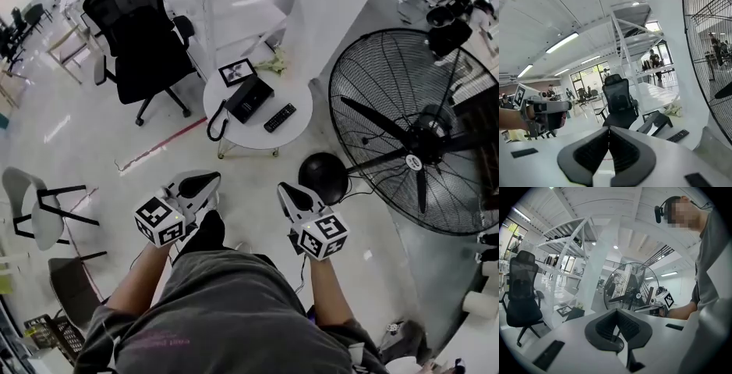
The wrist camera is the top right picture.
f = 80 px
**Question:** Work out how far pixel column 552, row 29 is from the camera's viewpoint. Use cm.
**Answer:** 150.5cm

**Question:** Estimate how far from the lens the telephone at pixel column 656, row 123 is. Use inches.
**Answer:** 18.4in

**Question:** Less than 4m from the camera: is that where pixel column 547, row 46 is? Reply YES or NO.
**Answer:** YES

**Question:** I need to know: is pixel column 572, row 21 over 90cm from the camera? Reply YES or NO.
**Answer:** YES

